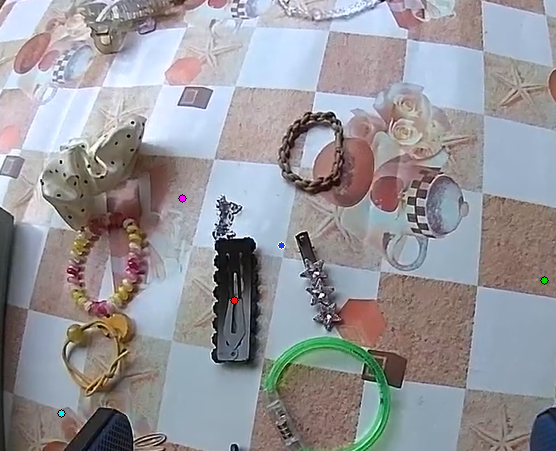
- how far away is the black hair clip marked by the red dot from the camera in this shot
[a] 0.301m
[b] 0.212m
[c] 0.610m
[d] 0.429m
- [a]
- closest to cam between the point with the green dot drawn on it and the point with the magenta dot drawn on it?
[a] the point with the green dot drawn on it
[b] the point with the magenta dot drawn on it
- [a]
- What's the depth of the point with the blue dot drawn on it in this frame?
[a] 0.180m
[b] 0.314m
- [b]
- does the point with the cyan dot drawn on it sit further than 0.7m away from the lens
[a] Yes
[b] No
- [b]
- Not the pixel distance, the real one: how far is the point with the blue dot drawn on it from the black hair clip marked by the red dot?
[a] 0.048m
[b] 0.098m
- [a]
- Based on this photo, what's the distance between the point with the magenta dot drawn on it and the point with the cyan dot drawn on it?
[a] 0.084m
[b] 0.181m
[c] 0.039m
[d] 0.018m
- [b]
